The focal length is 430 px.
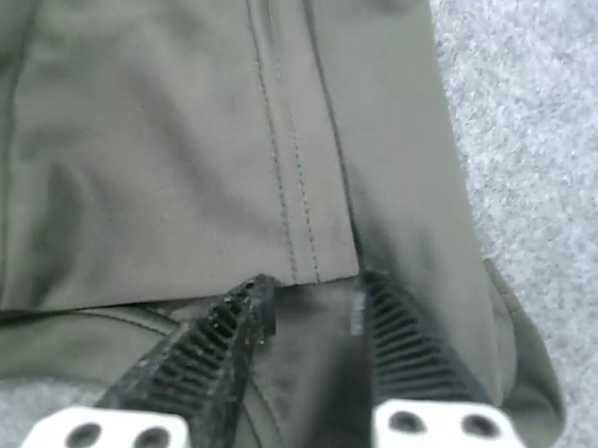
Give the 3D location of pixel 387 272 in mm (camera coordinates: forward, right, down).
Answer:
(140, 29, 16)

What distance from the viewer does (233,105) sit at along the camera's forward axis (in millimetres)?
144

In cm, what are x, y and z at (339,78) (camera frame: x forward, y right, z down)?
(14.6, 1.4, -4.9)

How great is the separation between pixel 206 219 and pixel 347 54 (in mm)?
74

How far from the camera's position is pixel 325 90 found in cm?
14.7

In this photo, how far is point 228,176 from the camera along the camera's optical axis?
0.472ft

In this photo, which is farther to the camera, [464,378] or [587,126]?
[587,126]

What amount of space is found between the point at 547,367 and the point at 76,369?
0.511 ft

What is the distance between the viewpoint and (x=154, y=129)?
145 millimetres

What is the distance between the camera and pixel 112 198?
0.147 m

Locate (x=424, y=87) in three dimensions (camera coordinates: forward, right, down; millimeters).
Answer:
(144, 42, -46)

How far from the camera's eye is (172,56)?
0.143m

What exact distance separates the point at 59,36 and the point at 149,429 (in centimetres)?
13.3

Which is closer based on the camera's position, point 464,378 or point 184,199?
point 464,378

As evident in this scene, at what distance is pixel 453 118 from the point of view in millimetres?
144

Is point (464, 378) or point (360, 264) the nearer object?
point (464, 378)

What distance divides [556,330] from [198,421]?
0.128 metres

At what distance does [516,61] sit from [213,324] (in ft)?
0.416

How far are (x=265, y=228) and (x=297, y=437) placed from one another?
71 mm

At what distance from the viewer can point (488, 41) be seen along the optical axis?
14.1 cm

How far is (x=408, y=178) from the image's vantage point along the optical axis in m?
0.141
